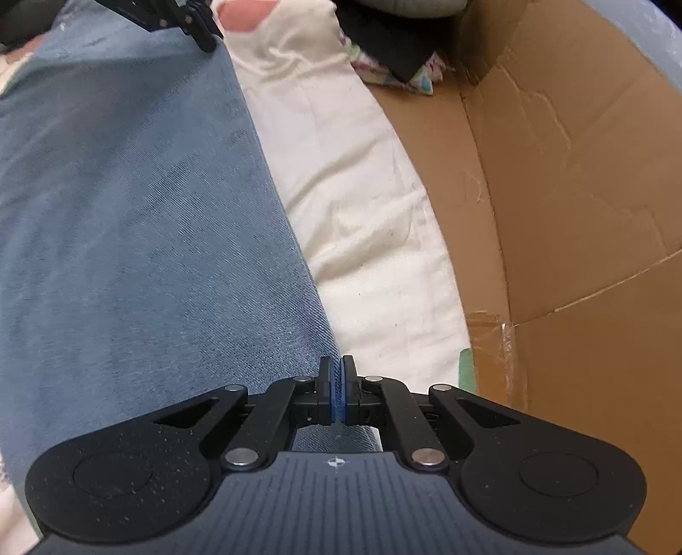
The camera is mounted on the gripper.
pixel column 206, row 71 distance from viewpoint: 0.202 meters.
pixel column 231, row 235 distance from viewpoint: 0.189 meters.
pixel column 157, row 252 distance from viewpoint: 0.174 meters.
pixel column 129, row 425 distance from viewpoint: 0.057 meters.
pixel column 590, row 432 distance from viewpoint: 0.143 meters.
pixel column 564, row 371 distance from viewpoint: 0.180 meters.
